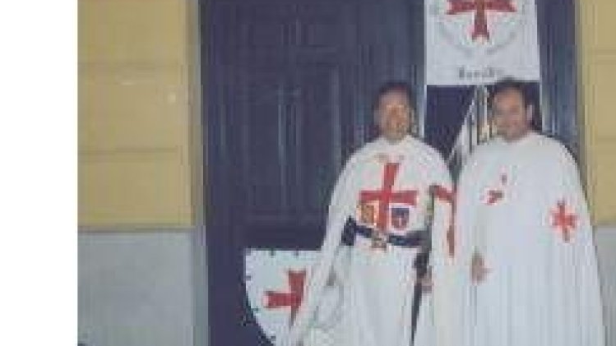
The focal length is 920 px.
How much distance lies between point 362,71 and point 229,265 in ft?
4.47

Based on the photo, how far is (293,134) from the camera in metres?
5.30

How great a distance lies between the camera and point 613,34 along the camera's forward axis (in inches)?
186

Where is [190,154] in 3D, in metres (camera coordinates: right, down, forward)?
(-0.65, -0.10, 5.13)

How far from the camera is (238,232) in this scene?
5.37m

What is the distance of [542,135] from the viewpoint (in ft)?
13.7

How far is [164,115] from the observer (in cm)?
510

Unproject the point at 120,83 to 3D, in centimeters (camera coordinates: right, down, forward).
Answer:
(-103, -49, 511)

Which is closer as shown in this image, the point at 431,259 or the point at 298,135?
the point at 431,259

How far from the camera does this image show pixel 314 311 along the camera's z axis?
172 inches

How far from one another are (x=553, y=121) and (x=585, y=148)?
28cm

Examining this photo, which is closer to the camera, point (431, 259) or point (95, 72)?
point (431, 259)

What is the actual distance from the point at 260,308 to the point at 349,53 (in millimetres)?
1537

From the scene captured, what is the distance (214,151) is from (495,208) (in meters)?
1.86

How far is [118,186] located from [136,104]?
0.46 meters

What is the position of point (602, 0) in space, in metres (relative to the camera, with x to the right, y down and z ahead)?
(1.54, -0.91, 4.72)

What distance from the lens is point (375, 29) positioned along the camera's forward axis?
5.19 meters

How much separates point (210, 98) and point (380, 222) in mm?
1573

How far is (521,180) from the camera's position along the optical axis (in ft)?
13.4

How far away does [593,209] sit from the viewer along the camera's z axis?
4721 mm
